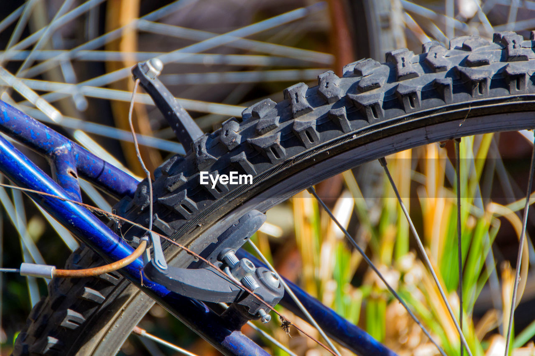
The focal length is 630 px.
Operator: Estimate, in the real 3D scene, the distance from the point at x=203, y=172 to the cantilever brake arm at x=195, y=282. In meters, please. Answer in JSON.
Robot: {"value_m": 0.103}
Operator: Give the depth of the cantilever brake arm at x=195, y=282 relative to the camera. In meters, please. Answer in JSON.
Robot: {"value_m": 0.499}
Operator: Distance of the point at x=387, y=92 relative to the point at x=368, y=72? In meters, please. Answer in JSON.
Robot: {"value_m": 0.027}
